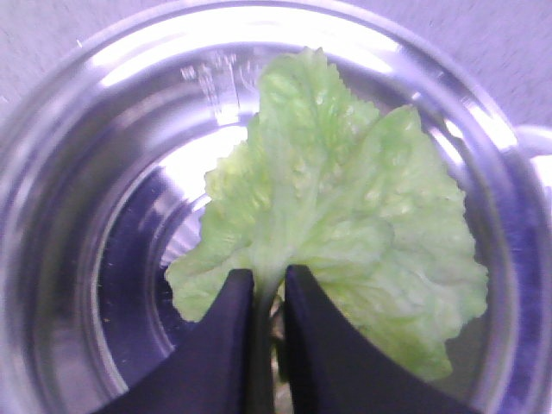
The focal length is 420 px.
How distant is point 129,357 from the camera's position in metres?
0.230

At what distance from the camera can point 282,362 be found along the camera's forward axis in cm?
11.6

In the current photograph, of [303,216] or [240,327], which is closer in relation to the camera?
[240,327]

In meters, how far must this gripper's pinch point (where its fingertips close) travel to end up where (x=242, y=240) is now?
0.023

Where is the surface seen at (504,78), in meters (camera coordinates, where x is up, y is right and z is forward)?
(0.089, 0.192, 0.346)

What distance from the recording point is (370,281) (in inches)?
5.06

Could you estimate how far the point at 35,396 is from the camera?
0.163 m

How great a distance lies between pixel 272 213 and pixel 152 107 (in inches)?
4.79

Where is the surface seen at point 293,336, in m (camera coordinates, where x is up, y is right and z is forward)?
(-0.035, 0.007, 0.101)

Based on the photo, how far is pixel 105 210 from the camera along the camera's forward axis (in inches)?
9.69

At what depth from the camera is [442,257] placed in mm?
145

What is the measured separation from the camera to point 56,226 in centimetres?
20.6

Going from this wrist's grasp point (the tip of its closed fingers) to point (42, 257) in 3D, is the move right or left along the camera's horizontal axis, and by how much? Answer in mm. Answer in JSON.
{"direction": "left", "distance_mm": 103}

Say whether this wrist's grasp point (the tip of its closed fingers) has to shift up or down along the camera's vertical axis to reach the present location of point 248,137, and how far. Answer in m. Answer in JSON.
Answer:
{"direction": "up", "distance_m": 0.047}

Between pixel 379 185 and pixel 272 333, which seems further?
pixel 379 185

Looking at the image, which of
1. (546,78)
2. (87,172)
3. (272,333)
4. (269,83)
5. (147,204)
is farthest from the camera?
(546,78)

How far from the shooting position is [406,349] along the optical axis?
5.09 inches

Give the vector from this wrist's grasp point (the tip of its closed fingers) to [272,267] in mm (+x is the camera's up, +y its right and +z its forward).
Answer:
(8, 2, 0)

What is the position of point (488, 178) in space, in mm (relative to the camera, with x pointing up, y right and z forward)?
(5, 96, 185)

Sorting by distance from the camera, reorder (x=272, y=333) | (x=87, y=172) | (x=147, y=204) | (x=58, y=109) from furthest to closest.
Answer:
(x=147, y=204) > (x=87, y=172) > (x=58, y=109) > (x=272, y=333)

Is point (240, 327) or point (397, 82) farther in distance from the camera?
point (397, 82)

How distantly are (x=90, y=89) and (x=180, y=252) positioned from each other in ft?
0.323

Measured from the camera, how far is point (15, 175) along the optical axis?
185 mm

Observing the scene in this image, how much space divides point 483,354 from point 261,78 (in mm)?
138

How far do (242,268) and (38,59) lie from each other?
0.305 m

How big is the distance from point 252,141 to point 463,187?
103 millimetres

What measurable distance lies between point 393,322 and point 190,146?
0.558ft
